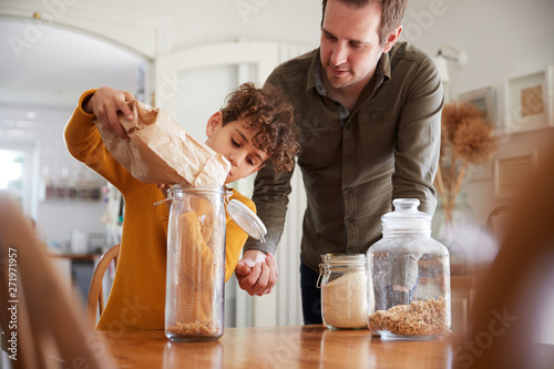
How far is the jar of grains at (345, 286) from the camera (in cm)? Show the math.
Edge pixels: (341, 254), (343, 328)
Real size ≈ 13.3 cm
Size in pixels = √((343 - 341)² + (328 - 254)²) = 74 px
Focal length ≈ 570 px
Depth = focal length · real size / size in pixels = 570 · 13.3 / 74 = 102.4 cm
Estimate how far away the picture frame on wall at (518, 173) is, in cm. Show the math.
Edge pixels: (537, 150), (496, 198)
Real size ≈ 33.2 cm
Size in pixels = √((537 - 496)² + (198 - 150)²) = 63 px
Depth = focal length · real size / size in pixels = 570 · 33.2 / 63 = 300.4 cm
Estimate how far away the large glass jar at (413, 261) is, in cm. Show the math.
Edge pixels: (407, 199), (410, 339)
Real size ≈ 21.8 cm
Size in pixels = √((410 - 407)² + (339 - 199)²) = 140 px
Depth = focal length · real size / size in pixels = 570 · 21.8 / 140 = 88.8 cm
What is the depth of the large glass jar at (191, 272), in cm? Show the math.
Edge pixels: (197, 187), (193, 340)
Real size ≈ 20.5 cm
Size in pixels = √((197 - 193)² + (340 - 187)²) = 153 px
Depth = focal length · real size / size in pixels = 570 · 20.5 / 153 = 76.4 cm
